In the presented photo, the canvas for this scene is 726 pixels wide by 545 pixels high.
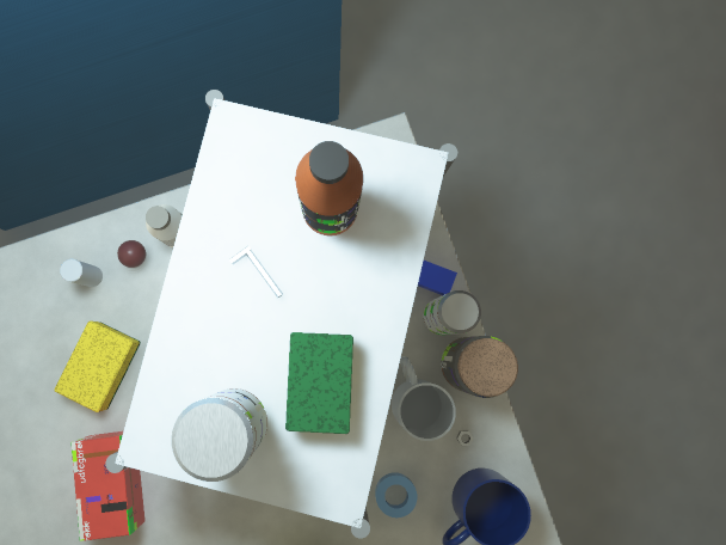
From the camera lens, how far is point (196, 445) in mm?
501

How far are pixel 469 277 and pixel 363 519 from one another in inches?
49.03

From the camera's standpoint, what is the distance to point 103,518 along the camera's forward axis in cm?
81.1

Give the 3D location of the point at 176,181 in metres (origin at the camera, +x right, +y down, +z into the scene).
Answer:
(-0.532, -0.260, 1.800)

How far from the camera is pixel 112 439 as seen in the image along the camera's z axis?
82.3 cm

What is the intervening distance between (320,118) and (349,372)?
1.30 meters

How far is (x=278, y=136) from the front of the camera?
0.66 m

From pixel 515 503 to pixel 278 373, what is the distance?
443 millimetres

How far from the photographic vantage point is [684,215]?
6.091ft

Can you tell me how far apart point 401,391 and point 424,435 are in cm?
6.3

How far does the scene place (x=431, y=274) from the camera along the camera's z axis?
91.1cm

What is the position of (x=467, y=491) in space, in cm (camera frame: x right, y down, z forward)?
(13.3, 28.2, 83.8)

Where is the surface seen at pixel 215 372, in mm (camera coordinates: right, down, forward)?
(-146, 99, 627)

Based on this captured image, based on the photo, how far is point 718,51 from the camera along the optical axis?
191.5 centimetres

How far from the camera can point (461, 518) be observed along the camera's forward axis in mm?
842

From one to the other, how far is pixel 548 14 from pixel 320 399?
1667mm

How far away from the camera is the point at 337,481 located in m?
0.62
